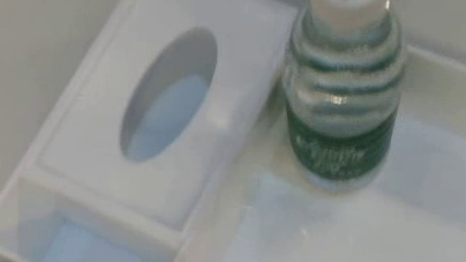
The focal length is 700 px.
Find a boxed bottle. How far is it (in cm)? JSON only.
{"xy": [343, 67], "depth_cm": 30.7}
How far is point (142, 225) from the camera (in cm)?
36.3
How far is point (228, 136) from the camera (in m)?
0.378
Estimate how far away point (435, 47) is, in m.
0.475
